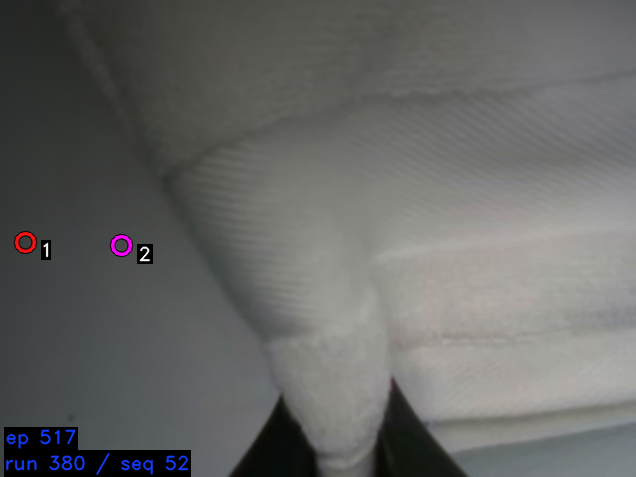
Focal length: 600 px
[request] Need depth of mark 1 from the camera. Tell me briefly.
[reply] Relative to the camera, mark 1 sits at a depth of 15 cm.
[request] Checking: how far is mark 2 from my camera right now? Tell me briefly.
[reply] The camera sees mark 2 at a depth of 15 cm.
